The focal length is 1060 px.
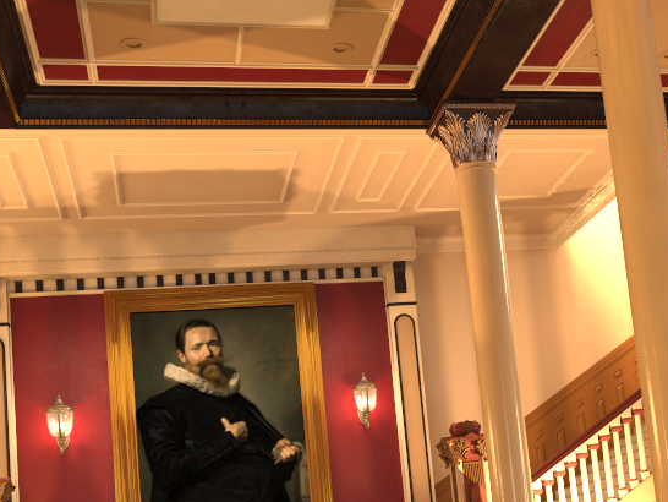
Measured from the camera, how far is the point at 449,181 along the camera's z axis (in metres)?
12.5

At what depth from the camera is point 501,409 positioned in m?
8.73

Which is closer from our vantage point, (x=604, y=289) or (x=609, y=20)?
(x=609, y=20)

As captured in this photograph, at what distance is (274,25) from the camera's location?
28.1ft

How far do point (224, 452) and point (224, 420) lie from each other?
39cm

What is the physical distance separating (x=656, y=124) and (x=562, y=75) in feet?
12.3

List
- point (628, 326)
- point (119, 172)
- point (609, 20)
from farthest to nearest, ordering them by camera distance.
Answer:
1. point (628, 326)
2. point (119, 172)
3. point (609, 20)

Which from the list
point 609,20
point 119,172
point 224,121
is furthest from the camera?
point 119,172

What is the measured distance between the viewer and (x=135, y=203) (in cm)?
1246

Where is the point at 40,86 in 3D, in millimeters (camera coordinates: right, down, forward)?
(-2328, -1280, 9300)

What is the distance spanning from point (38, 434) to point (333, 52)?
6.41 meters

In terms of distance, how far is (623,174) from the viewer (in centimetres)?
605

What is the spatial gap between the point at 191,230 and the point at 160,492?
3182 millimetres

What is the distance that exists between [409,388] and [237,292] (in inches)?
97.5

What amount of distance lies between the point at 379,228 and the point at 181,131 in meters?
3.88

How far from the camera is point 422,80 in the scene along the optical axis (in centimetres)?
958

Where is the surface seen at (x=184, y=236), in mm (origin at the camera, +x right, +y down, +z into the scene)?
(-1790, -139, 13506)

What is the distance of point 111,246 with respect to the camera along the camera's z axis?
13.4m

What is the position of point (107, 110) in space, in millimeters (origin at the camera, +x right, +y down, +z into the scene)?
(-1855, -1123, 9458)

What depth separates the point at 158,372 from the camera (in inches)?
525

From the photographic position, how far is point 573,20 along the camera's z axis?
28.7ft

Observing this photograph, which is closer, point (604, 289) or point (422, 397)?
point (422, 397)
